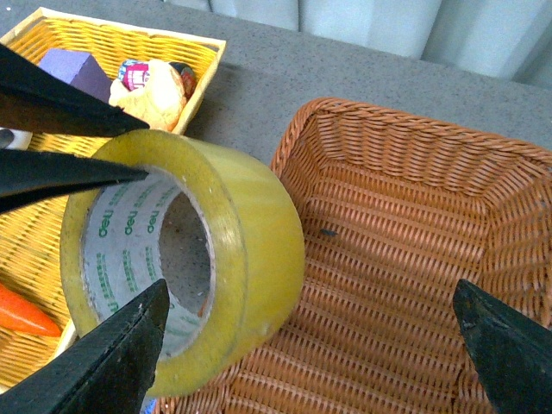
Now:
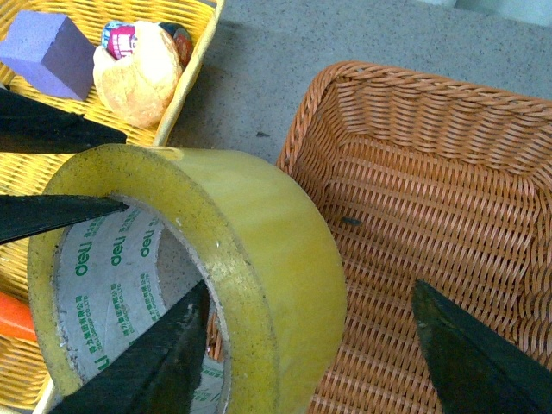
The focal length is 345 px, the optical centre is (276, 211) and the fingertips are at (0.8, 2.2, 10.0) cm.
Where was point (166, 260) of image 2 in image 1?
[166, 239]
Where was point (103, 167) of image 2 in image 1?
[132, 146]
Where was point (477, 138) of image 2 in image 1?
[436, 164]
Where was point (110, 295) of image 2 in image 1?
[122, 258]
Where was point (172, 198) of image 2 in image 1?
[182, 163]
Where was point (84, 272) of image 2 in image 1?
[104, 235]
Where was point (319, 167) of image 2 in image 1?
[301, 186]
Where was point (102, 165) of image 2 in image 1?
[131, 144]
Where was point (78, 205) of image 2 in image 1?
[115, 166]
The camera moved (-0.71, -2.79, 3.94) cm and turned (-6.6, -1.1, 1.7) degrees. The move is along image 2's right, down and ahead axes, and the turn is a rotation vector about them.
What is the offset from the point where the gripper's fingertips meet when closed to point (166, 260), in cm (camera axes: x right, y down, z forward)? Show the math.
In image 1: (166, 239)
Lens distortion: small
With the camera's turn undone = (166, 239) rotated by (6.6, 1.1, -1.7) degrees = (174, 202)
Parallax in y = 202 - 260 = -58 px
Pixels from centre = 202 - 211 = -9 px
Depth = (focal length · move down - pixels from centre · move ahead) / parallax = (345 · (-2.79) - (-9) · 3.94) / (-58) = (-962.55 - (-35.46)) / (-58) = -927.09 / (-58) = 16.0 cm
Right of the camera = (x - centre x) · depth / focal length = (166 - 276) · 16.0 / 345 = -5.1 cm
Down from the camera = (y - centre y) · depth / focal length = (260 - 211) · 16.0 / 345 = 2.3 cm
Offset = (right, down, depth) - fingertips = (-5.1, 2.3, 16.0) - (0.8, 2.2, 10.0) = (-5.9, 0.1, 6.0) cm
Between the fingers? no
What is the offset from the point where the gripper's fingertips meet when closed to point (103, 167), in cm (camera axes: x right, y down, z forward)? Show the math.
In image 1: (132, 146)
Lens distortion: small
With the camera's turn undone = (132, 146) rotated by (6.6, 1.1, -1.7) degrees = (133, 109)
Parallax in y = 109 - 167 = -58 px
Pixels from centre = 109 - 211 = -102 px
Depth = (focal length · move down - pixels from centre · move ahead) / parallax = (345 · (-2.79) - (-102) · 3.94) / (-58) = (-962.55 - (-401.88)) / (-58) = -560.67 / (-58) = 9.7 cm
Right of the camera = (x - centre x) · depth / focal length = (103 - 276) · 9.7 / 345 = -4.9 cm
Down from the camera = (y - centre y) · depth / focal length = (167 - 211) · 9.7 / 345 = -1.2 cm
Offset = (right, down, depth) - fingertips = (-4.9, -1.2, 9.7) - (0.8, 2.2, 10.0) = (-5.7, -3.4, -0.3) cm
Between the fingers? no
